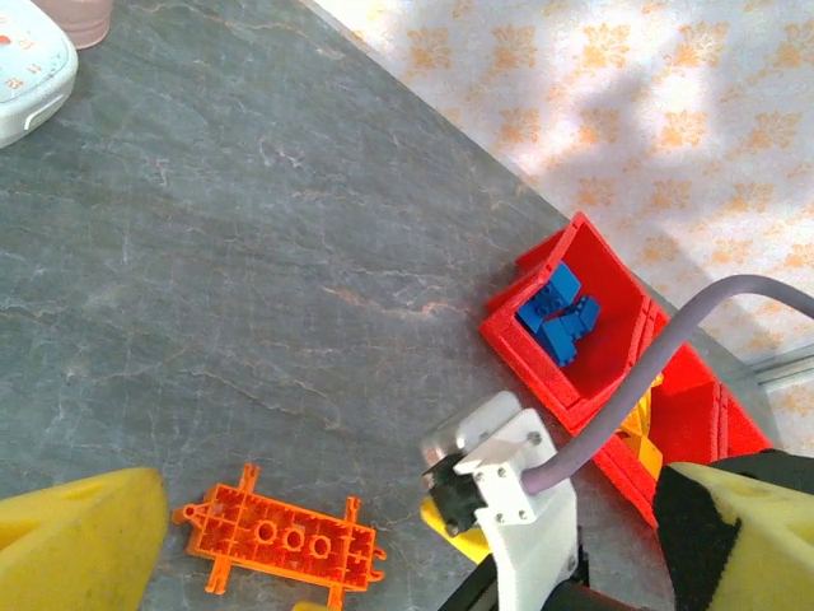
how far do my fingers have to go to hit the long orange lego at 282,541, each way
To touch the long orange lego at 282,541, the robot must shift its gripper 2.5 inches left, 5.8 inches down and 4.2 inches forward.

